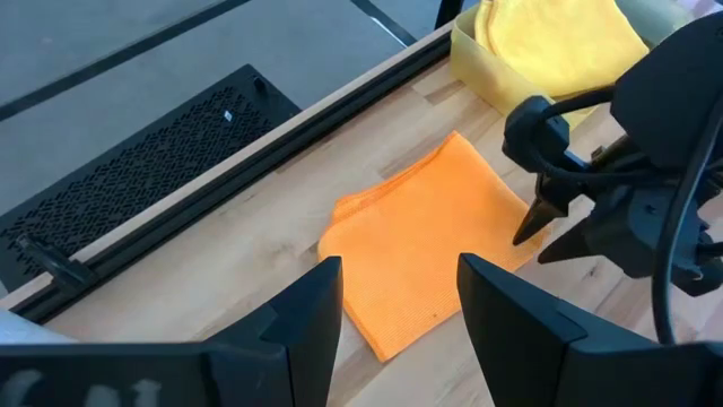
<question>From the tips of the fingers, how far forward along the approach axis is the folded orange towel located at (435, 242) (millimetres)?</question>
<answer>242</answer>
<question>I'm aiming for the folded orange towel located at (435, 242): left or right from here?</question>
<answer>right</answer>
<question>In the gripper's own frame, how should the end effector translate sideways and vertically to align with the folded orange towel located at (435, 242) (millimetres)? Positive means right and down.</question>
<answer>[61, 105]</answer>
